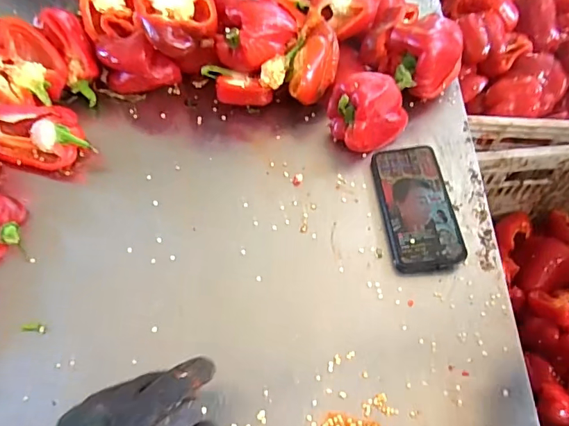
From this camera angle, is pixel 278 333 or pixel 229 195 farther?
pixel 229 195

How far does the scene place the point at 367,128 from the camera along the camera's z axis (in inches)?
20.79

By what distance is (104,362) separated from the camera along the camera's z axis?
1.381 ft

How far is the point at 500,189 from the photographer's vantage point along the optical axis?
0.74 meters

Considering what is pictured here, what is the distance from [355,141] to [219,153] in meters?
0.17

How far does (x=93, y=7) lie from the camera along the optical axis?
0.65 metres

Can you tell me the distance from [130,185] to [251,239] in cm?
17.0

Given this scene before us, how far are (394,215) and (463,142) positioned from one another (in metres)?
0.16

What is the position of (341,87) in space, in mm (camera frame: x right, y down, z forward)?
(69, -145, 528)

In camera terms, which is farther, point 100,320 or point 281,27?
point 281,27

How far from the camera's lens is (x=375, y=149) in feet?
1.79

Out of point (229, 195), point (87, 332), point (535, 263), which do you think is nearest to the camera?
point (87, 332)

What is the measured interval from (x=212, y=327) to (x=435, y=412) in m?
0.23

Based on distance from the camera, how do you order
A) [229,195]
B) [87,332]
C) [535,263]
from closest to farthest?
[87,332]
[229,195]
[535,263]

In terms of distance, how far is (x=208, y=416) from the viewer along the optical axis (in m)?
0.39

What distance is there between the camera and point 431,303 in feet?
1.45

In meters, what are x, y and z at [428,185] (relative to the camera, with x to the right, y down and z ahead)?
(0.169, -0.030, 0.506)

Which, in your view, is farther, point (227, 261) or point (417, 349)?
point (227, 261)

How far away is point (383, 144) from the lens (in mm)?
548

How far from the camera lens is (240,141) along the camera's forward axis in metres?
0.58

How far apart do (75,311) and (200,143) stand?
256 mm

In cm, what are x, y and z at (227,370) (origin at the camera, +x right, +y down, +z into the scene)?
(-5.6, 15.8, 41.6)

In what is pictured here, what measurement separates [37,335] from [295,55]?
442mm
